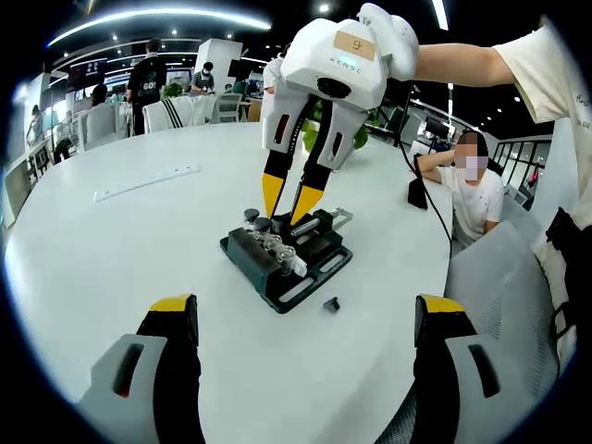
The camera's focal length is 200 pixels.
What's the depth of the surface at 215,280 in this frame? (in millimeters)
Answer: About 204 mm from the camera.
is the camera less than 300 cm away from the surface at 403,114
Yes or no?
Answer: yes
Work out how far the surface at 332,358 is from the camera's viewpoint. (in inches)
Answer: Estimated at 6.1 in.
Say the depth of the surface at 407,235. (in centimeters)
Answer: Roughly 38.0 cm from the viewpoint.
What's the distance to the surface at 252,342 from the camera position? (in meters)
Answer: Around 0.155 m.
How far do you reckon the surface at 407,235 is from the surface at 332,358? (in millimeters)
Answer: It comes to 316 mm.
